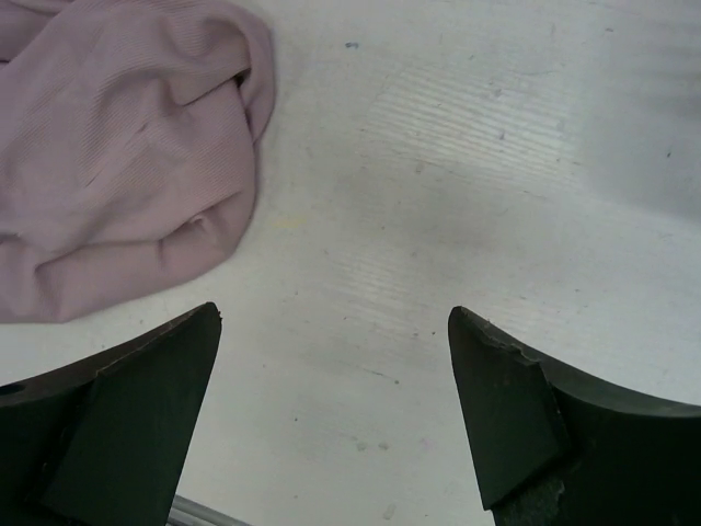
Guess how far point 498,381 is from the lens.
It's roughly 0.101 meters from the lens.

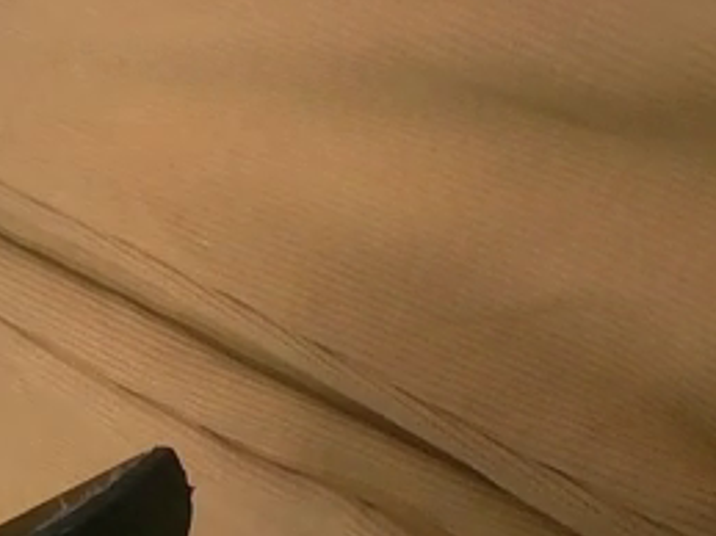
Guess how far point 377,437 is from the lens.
It's roughly 0.187 meters from the lens.

